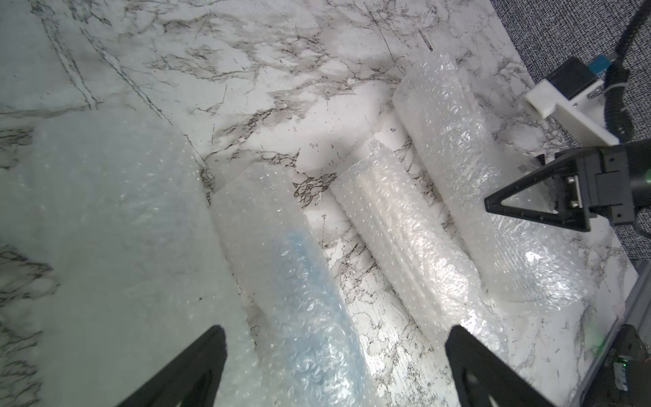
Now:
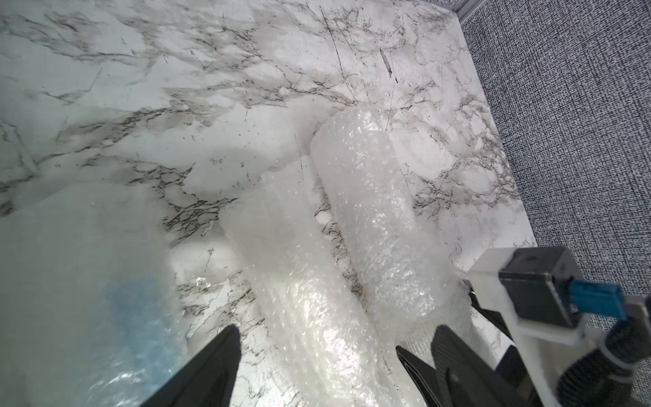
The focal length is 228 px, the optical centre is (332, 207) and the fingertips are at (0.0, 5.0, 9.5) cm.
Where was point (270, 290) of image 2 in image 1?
[386, 234]
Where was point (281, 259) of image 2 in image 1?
[395, 208]
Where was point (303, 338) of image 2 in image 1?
[420, 268]
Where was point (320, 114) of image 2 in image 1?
[382, 96]
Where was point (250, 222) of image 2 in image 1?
[364, 182]
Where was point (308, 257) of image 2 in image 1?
[415, 204]
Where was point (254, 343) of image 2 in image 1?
[367, 286]
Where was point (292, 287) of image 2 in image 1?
[407, 228]
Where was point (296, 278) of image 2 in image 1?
[409, 220]
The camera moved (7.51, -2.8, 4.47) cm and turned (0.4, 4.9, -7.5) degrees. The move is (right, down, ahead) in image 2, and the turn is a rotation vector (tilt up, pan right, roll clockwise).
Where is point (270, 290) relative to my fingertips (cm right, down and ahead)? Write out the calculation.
Match in image 1: (386, 234)
Lens distortion: small
Corrected for the turn = (386, 234) rotated by (-0.4, -4.9, 7.5) degrees = (362, 241)
Disparity in x = 362 − 270 = 92 px
Pixels from centre = 362 − 332 = 30 px
Depth = (focal length × move right − pixels from centre × move ahead) ÷ disparity = (228 × 7.51 − 30 × 4.47) ÷ 92 = (1712.28 − 134.1) ÷ 92 = 1578.18 ÷ 92 = 17.2 cm
Right of the camera ≈ -4.7 cm
Down from the camera ≈ 5.9 cm
From the fingertips = (right, down, depth) − fingertips = (-4.7, 5.9, 17.2) − (0.0, 5.0, 9.5) = (-4.7, 0.9, 7.7) cm
Between the fingers? no
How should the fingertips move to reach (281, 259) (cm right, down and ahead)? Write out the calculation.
Match in image 1: (395, 208)
Lens distortion: small
Corrected for the turn = (395, 208) rotated by (-0.4, -4.9, 7.5) degrees = (374, 216)
Disparity in x = 374 − 281 = 93 px
Pixels from centre = 374 − 332 = 42 px
Depth = (focal length × move right − pixels from centre × move ahead) ÷ disparity = (228 × 7.51 − 42 × 4.47) ÷ 93 = (1712.28 − 187.74) ÷ 93 = 1524.54 ÷ 93 = 16.4 cm
Right of the camera ≈ -3.7 cm
Down from the camera ≈ 3.5 cm
From the fingertips = (right, down, depth) − fingertips = (-3.7, 3.5, 16.4) − (0.0, 5.0, 9.5) = (-3.7, -1.5, 6.9) cm
Between the fingers? no
